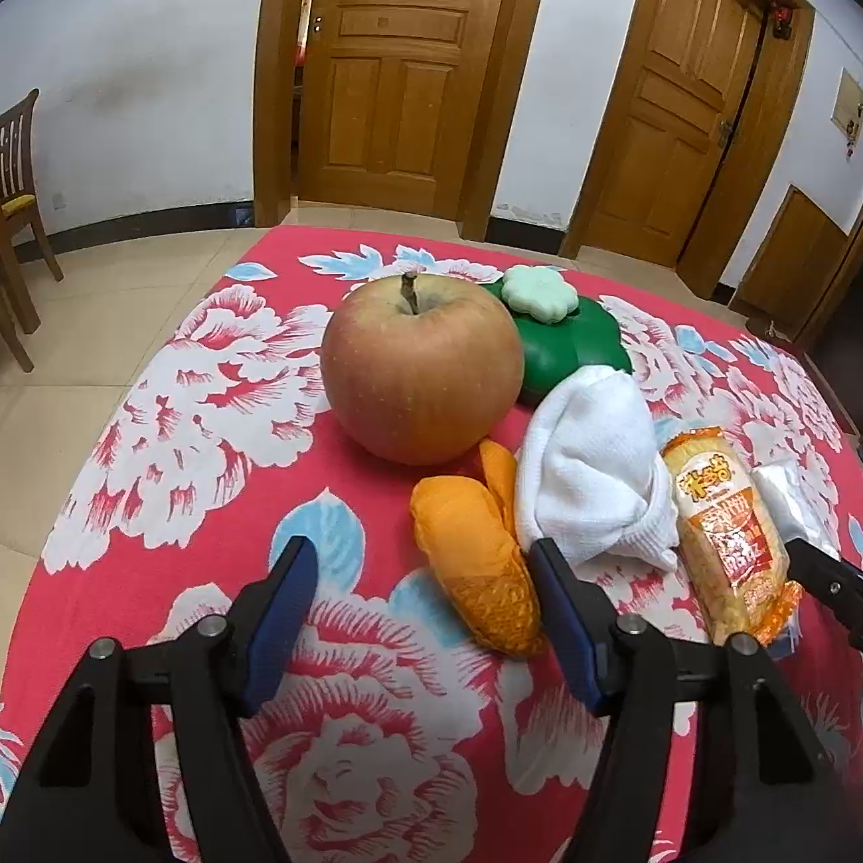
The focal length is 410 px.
1. width of the apple less than 110 mm? Format: JSON
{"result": true}
2. In camera depth, does carrying the apple to the green flower-shaped box located at (589, 336) take it farther from the lens or closer to the lens? Format: JSON
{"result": "farther"}
3. Which horizontal direction in the frame leads the apple to the green flower-shaped box located at (589, 336)? Format: JSON
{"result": "right"}
